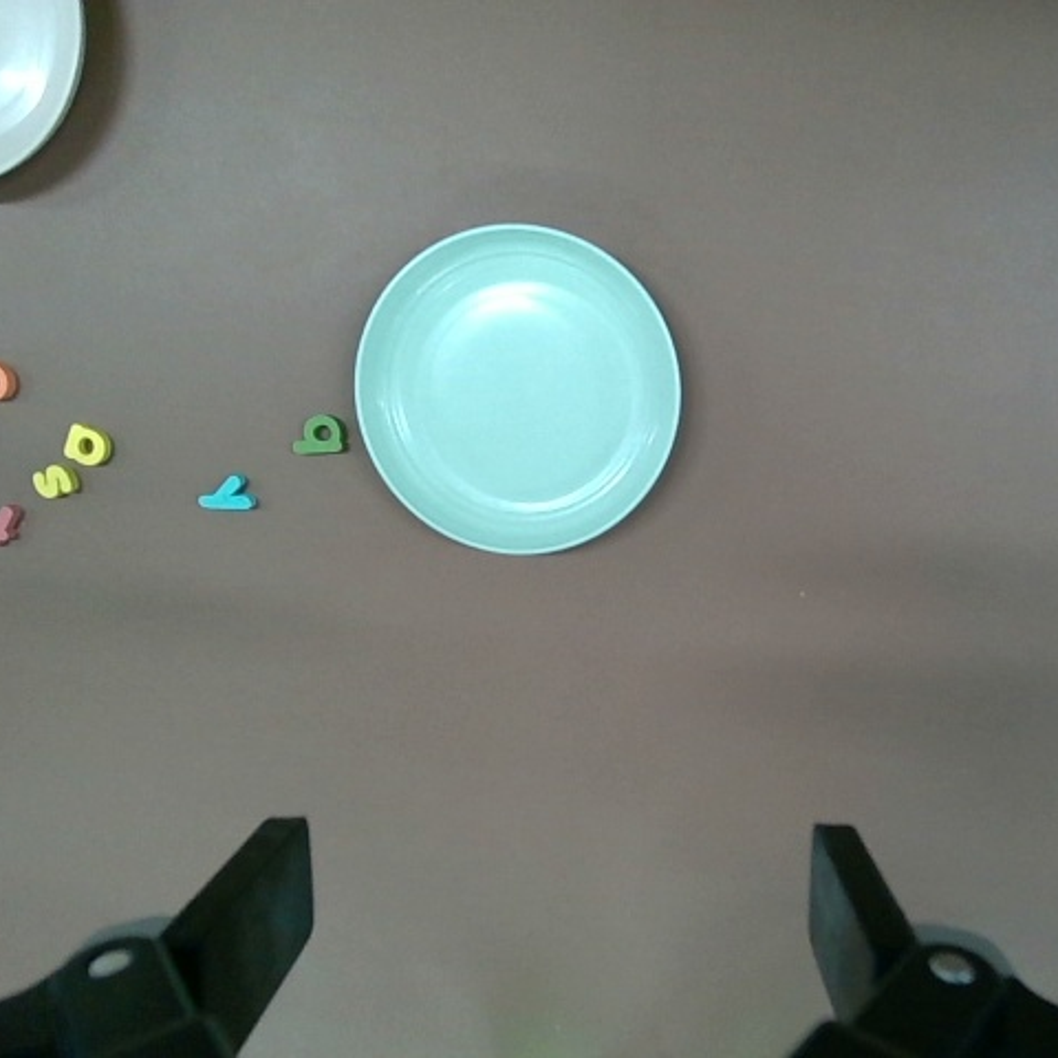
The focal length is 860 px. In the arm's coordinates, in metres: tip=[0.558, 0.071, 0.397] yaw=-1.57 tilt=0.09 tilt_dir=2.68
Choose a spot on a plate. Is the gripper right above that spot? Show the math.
Plate: pixel (519, 395)
Where the gripper would land: (626, 509)
Offset right in the image ≈ -0.068 m
Offset up in the image ≈ 0.070 m
Image right, in the arm's axes = (cos(yaw), sin(yaw)) = (cos(-1.57), sin(-1.57)) = (0.001, -1.000)
Image up, in the arm's axes = (-sin(yaw), cos(yaw)) = (1.000, 0.001)
Move = offset right · image right + offset up · image up = -0.068 · (0.001, -1.000) + 0.070 · (1.000, 0.001) = (0.070, 0.068) m
Goal = tip + move = (0.558, 0.071) + (0.070, 0.068) = (0.628, 0.139) m
Length of the move = √(0.070² + 0.068²) = 0.098 m
Lined up (within 0.02 m)? 0.098 ≥ 0.02, so no
